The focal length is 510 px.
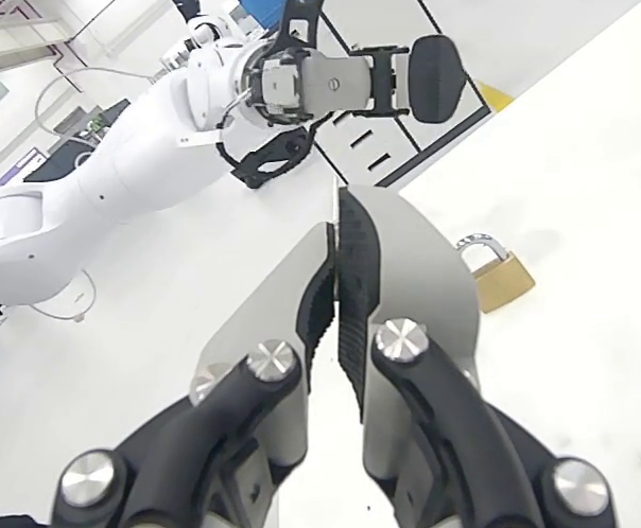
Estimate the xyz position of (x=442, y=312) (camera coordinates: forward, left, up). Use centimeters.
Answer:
(9.9, -2.4, -0.9)

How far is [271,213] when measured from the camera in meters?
3.202

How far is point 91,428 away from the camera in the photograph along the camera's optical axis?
2.560 meters

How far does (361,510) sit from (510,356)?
5.44 inches

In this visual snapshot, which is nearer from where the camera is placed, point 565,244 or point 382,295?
point 382,295

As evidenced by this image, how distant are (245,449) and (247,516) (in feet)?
0.042

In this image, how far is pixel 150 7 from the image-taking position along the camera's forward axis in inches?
205.84

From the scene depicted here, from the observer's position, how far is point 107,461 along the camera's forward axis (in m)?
0.075

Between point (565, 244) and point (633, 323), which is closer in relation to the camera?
point (633, 323)

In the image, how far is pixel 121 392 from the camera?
2.642 m

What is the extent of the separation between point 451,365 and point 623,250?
0.308 meters

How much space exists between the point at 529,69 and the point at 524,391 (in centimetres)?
240.6

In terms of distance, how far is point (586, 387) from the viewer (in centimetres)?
28.9

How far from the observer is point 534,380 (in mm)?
315

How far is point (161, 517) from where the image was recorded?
0.214ft

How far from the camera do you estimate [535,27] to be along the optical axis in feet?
8.579

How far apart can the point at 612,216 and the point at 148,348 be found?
280.3 cm

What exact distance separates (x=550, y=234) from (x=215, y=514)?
14.83 inches

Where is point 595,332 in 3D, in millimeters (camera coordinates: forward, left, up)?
(309, -165, -40)

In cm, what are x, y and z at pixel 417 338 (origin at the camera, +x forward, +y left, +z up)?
(8.9, -1.7, -1.2)

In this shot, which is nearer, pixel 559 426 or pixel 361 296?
pixel 361 296

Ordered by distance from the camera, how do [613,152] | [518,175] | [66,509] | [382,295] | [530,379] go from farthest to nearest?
[518,175] → [613,152] → [530,379] → [382,295] → [66,509]

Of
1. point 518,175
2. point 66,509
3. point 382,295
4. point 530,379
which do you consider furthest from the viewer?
point 518,175
